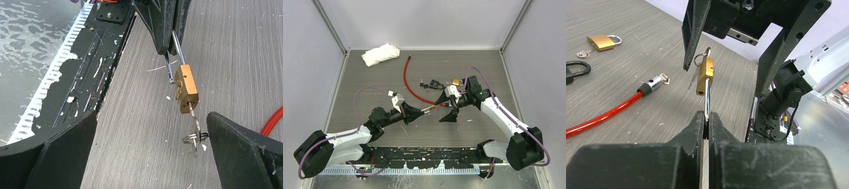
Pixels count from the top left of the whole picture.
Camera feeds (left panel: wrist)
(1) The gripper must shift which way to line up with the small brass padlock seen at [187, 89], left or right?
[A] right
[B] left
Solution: A
